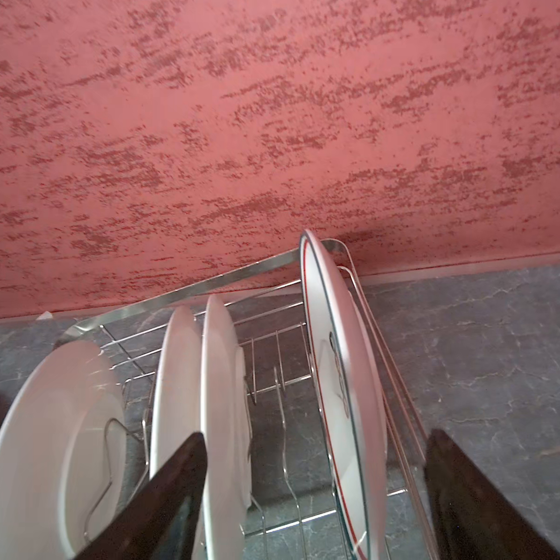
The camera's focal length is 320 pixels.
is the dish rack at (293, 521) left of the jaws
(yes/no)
yes

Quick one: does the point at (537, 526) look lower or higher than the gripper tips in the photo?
lower

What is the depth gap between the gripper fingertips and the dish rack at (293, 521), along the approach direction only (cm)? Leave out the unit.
8.8

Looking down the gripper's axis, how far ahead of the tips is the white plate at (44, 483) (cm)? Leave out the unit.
5.4

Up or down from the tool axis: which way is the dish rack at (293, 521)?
down

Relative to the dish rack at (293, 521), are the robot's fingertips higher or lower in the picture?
higher

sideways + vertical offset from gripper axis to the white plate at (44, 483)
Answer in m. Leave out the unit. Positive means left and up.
[+0.157, -0.102]

